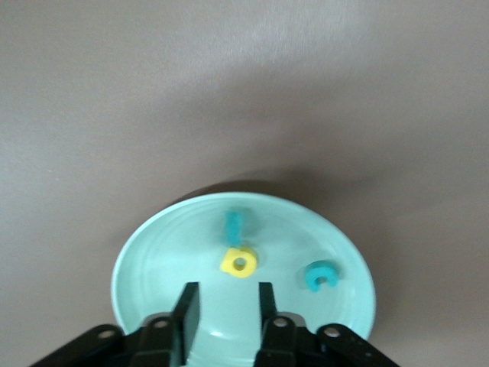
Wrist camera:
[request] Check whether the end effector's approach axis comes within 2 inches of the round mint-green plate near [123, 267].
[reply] No
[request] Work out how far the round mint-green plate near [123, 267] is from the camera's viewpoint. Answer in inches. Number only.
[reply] 8.7
